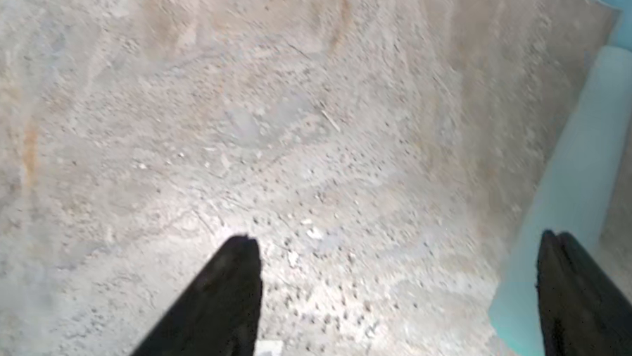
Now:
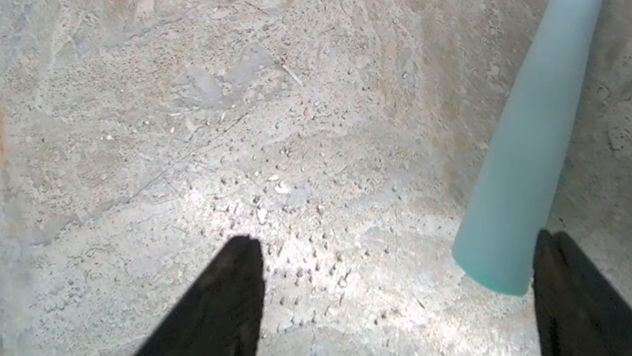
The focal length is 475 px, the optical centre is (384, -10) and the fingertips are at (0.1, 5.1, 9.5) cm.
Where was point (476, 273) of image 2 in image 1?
[506, 336]
